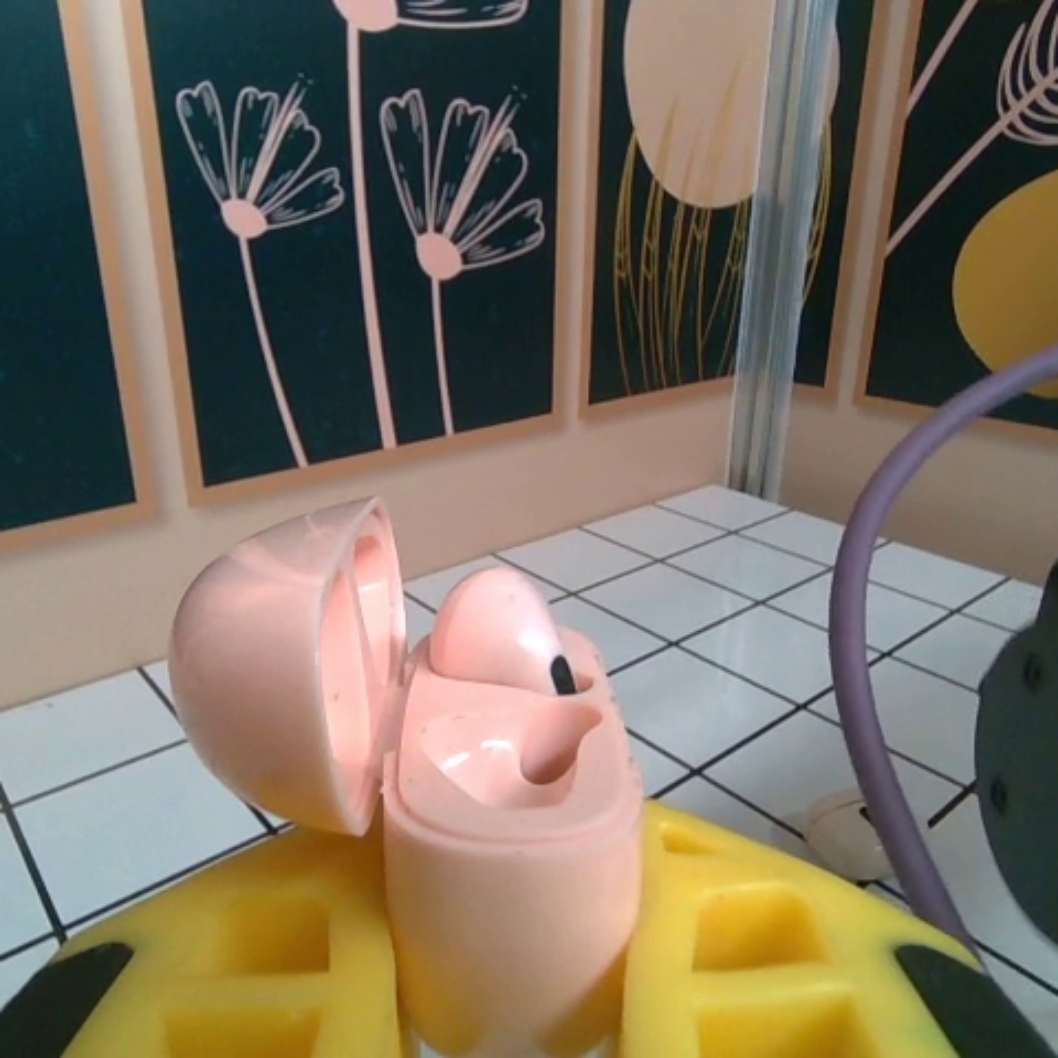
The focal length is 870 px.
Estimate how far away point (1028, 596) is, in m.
0.666
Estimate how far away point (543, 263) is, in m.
0.692
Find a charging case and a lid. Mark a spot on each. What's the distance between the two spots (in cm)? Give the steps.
Charging case: at (512, 849), depth ≈ 6.4 cm
Lid: at (281, 662), depth ≈ 7.1 cm
Offset across the image ≈ 2.3 cm
Depth offset = 7.1 − 6.4 = 0.7 cm
Straight-line distance = √(offset across the image² + depth offset²) = √(2.3² + 0.7²) = 2.4 cm
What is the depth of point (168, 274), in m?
0.516
